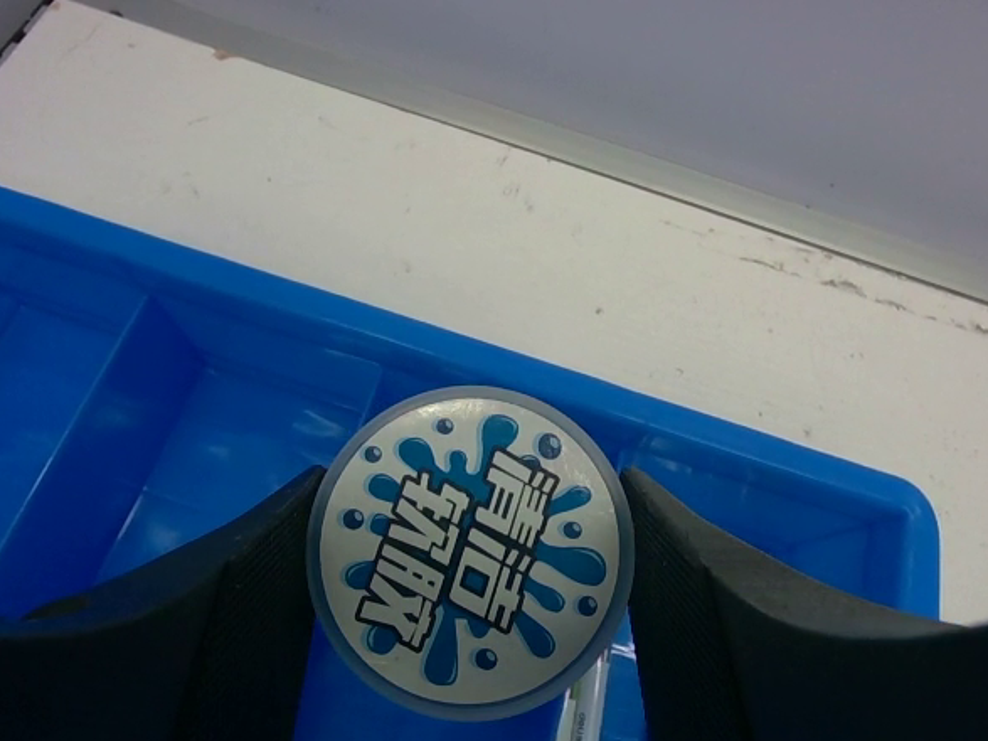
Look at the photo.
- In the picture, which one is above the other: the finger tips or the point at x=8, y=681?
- the finger tips
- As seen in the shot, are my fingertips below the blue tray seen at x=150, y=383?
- yes
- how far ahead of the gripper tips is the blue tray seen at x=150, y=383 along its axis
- ~8.1 cm
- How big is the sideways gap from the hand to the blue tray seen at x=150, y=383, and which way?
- left: 11.7 cm
